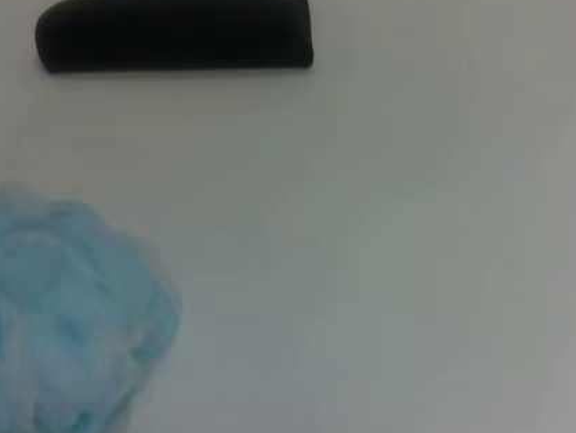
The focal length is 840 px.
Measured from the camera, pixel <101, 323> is 340 millimetres away.
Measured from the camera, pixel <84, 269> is 345 millimetres away.
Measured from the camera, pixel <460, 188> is 470 millimetres away.
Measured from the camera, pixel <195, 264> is 460 millimetres away.
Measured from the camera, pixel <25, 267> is 342 millimetres away.
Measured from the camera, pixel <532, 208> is 456 millimetres away.
